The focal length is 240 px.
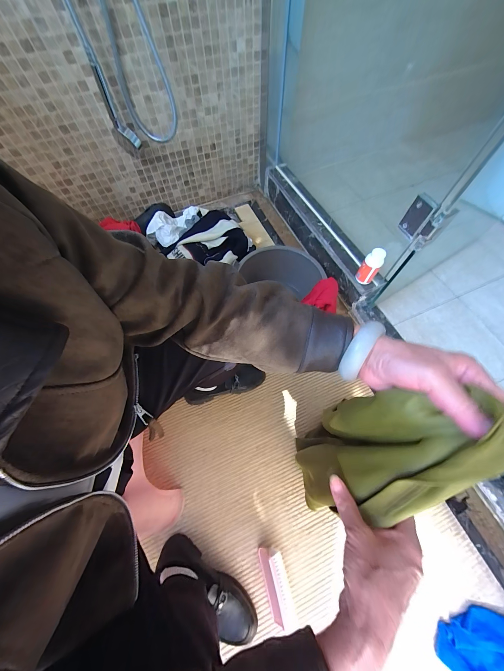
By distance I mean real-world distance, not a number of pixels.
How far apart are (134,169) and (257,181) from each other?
589 millimetres

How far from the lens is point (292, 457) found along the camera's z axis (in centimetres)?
62.6

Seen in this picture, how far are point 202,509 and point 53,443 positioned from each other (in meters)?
0.52

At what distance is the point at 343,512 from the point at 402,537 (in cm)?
5.2

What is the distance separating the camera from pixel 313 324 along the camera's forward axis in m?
0.24

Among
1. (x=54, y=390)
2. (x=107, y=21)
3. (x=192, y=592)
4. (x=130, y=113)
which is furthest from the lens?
(x=130, y=113)

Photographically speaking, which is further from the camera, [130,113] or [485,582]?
[130,113]

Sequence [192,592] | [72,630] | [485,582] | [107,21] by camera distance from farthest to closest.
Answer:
1. [107,21]
2. [485,582]
3. [192,592]
4. [72,630]

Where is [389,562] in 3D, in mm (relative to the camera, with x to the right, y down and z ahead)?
(117, 193, 201)

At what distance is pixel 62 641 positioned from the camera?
216mm

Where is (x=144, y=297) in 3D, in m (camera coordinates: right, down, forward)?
(-0.095, -0.034, 0.208)

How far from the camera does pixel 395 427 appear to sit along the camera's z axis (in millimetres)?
218

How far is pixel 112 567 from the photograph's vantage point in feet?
0.81

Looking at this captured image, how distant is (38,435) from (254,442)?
0.54 meters

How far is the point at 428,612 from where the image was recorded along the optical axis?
1.679 ft

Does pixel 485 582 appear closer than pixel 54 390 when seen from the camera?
No

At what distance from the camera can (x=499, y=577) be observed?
54.4 cm

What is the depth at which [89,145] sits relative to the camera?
103.4 cm

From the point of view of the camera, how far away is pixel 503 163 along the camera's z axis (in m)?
0.92

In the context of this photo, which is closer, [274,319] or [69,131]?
[274,319]

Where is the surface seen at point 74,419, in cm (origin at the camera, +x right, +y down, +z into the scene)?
(-14.5, 6.8, 19.3)

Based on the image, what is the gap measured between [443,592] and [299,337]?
28.93 inches

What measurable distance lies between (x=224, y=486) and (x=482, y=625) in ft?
1.97
